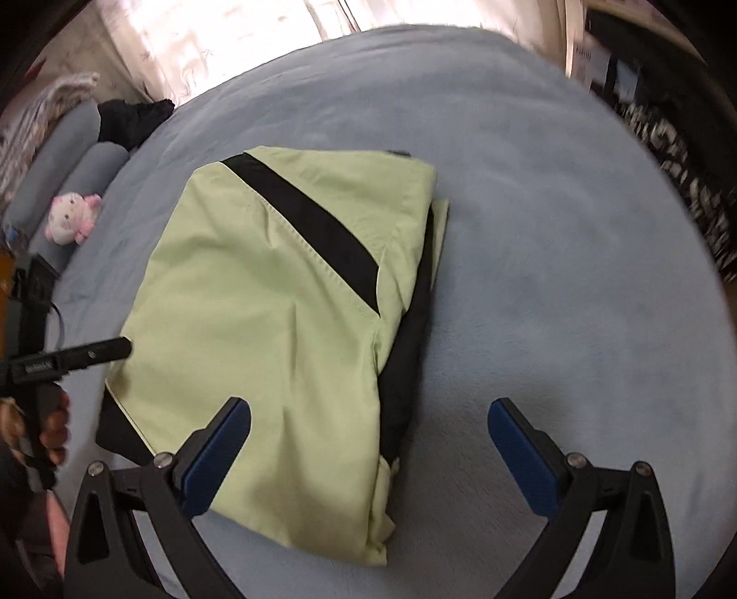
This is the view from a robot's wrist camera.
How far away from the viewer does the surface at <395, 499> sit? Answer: 5.1 in.
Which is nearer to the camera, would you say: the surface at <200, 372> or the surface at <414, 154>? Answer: The surface at <200, 372>.
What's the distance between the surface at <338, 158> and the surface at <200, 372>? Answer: 8.3 in.
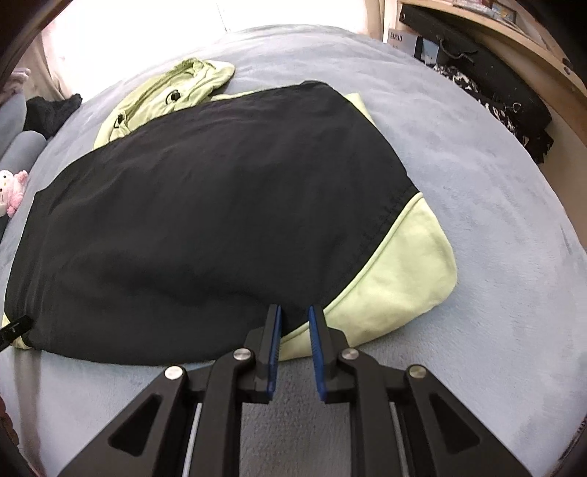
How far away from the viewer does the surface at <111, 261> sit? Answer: 4.8 in.
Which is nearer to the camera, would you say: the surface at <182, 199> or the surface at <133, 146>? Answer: The surface at <182, 199>.
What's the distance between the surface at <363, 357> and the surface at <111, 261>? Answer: 6.6 in.
